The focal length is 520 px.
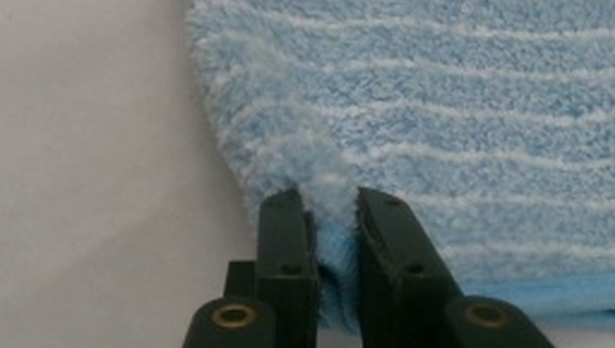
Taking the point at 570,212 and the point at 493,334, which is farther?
the point at 570,212

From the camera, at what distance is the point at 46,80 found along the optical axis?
146 millimetres

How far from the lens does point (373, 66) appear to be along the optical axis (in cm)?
13.0

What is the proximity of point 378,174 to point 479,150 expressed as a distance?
0.028 m

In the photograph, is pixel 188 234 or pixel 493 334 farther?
pixel 188 234

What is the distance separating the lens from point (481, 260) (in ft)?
0.341

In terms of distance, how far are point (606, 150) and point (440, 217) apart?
0.054 metres

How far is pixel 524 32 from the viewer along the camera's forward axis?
15.3cm

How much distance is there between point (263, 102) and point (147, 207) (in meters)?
0.049

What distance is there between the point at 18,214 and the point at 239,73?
6.8cm

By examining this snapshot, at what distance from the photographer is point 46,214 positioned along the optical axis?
128 mm

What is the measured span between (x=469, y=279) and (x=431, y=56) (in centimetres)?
6.2

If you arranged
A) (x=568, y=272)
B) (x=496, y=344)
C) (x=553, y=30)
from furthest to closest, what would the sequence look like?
(x=553, y=30), (x=568, y=272), (x=496, y=344)

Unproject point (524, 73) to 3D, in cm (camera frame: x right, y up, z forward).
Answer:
(5.7, 2.7, 14.3)

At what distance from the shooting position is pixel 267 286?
7.3 cm

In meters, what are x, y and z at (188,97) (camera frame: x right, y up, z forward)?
(-0.035, 0.022, 0.152)

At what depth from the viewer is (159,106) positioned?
5.84 inches

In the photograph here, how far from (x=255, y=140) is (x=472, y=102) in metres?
0.060

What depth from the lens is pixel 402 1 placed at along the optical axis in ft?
0.483

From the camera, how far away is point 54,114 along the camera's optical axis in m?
0.141

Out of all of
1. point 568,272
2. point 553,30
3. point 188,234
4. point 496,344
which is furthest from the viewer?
point 553,30

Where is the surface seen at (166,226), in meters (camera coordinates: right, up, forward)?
(-0.036, -0.014, 0.132)

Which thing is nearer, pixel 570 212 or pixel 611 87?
pixel 570 212
